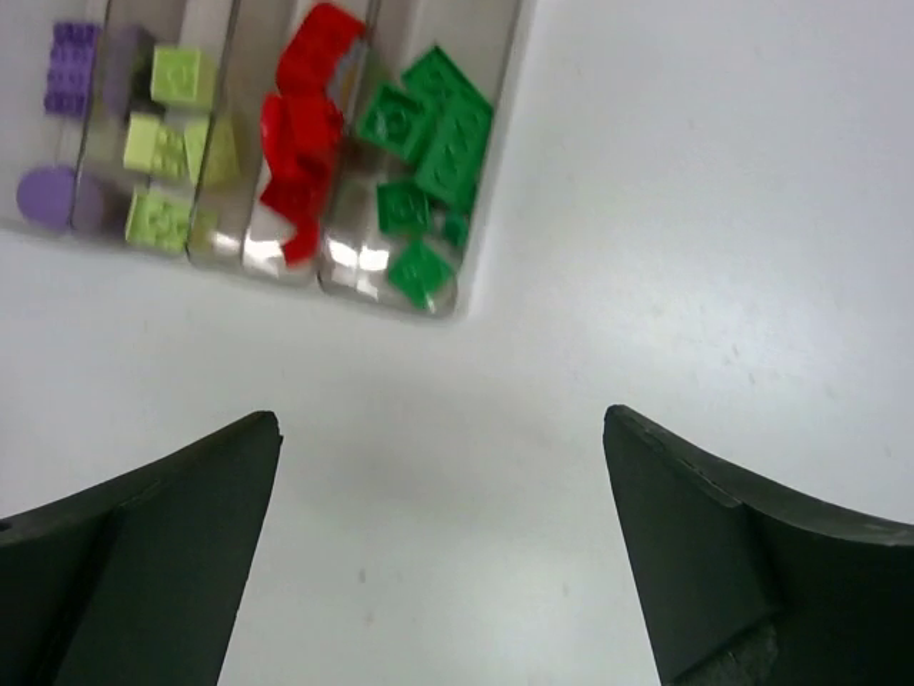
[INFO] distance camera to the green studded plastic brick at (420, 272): 337 mm.
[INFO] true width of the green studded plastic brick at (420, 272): 31 mm.
